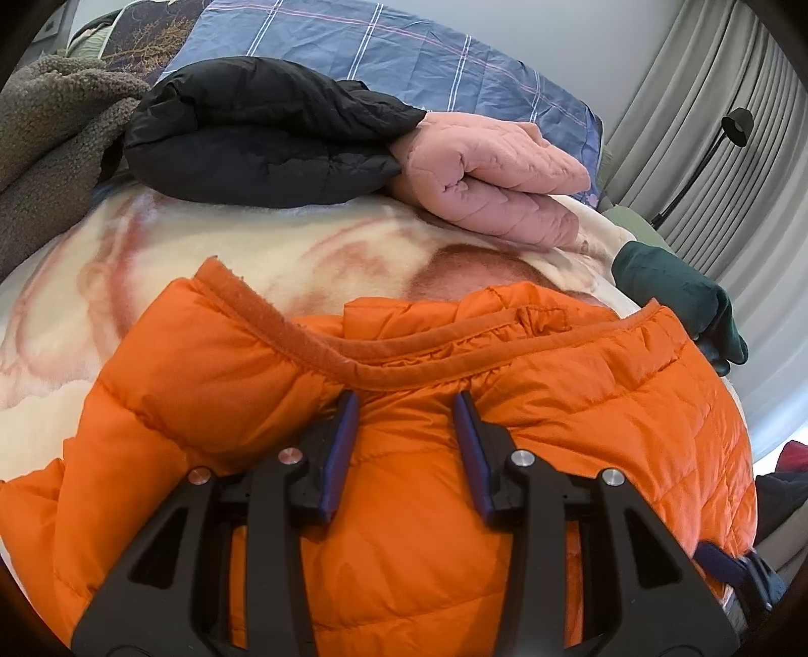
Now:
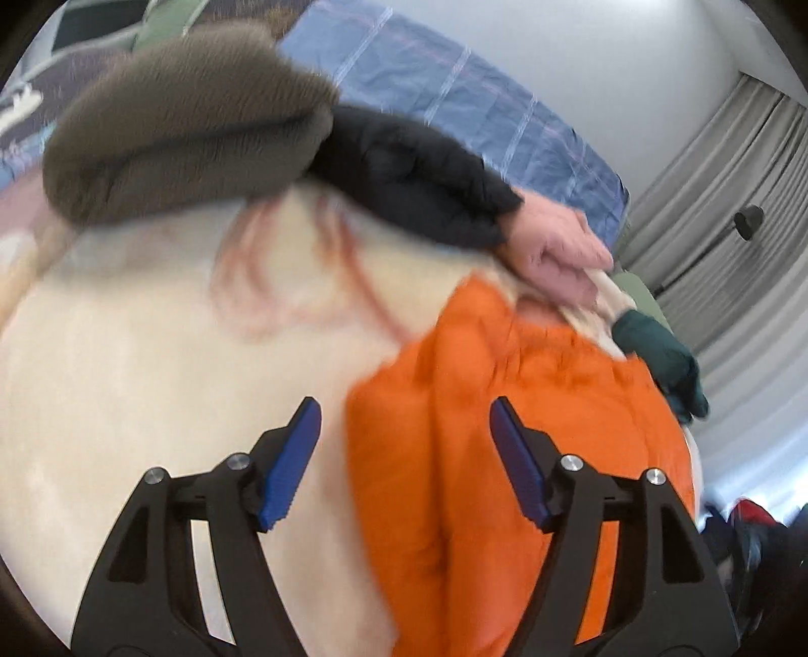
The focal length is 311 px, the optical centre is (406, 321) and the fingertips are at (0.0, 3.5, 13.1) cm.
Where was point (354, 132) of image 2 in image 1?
[140, 105]
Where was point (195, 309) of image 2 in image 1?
out of view
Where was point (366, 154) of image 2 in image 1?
[133, 121]
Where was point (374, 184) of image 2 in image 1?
[135, 153]
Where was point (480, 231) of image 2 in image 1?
[344, 168]
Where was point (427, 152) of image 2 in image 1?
[202, 82]
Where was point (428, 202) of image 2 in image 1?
[228, 150]
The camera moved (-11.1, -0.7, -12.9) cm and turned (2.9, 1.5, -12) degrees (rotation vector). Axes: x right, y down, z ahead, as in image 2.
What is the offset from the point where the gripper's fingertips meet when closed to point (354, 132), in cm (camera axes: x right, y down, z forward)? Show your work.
In image 1: (140, 105)
Lens distortion: too large to triangulate
Depth ≈ 24.2 cm
Right of the camera ≈ -4.7 cm
Down from the camera ≈ -17.1 cm
From the fingertips = (right, down, depth) - fingertips = (-4.7, -17.1, 24.2) - (0.0, 3.5, 13.1) = (-4.7, -20.6, 11.1) cm
Would closing now pinch that exact spot? no
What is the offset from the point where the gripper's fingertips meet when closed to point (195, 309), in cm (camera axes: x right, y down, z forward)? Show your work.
In image 1: out of view, so can't triangulate
Depth ≈ 15.2 cm
Right of the camera ≈ -12.4 cm
Down from the camera ≈ -0.7 cm
From the fingertips = (right, down, depth) - fingertips = (-12.4, -0.7, 15.2) - (0.0, 3.5, 13.1) = (-12.4, -4.2, 2.1) cm
Would closing now pinch that exact spot? no
